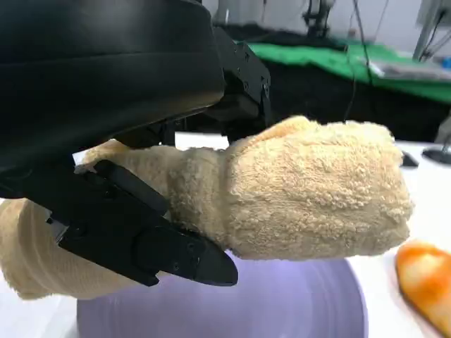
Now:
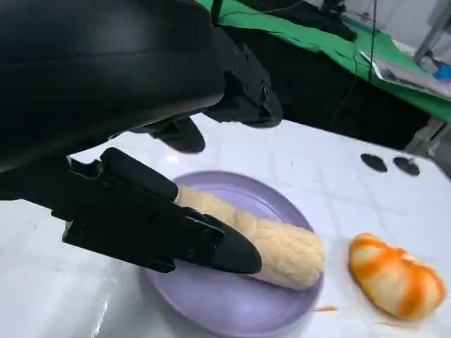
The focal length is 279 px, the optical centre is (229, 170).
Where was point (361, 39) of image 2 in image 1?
[353, 49]
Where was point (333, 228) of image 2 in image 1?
hidden
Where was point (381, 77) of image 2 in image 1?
[383, 75]
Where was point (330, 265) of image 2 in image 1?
[372, 292]
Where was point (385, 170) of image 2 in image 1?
[415, 165]
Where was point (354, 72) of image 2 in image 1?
[352, 75]
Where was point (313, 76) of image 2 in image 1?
[308, 89]
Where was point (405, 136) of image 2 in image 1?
[429, 131]
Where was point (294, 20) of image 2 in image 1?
[277, 43]
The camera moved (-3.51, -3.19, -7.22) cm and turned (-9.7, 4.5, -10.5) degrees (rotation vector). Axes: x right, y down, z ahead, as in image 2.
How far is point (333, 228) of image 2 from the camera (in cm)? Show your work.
Match in image 1: hidden, so can't triangulate
Depth ≈ 37.3 cm
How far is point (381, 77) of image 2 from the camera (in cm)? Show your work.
Match in image 1: (383, 75)
Lens distortion: small
With the camera's turn undone = (383, 75) rotated by (9.7, -4.5, 10.5) degrees = (384, 54)
Shift in y = 54 - 77 = -23 px
Pixels from centre = 54 - 170 = -116 px
Depth = (focal length × move down - pixels from centre × move ahead) / shift = (279 × (-3.19) - (-116) × (-7.22)) / (-23) = (-890.01 - 837.52) / (-23) = -1727.53 / (-23) = 75.1 cm
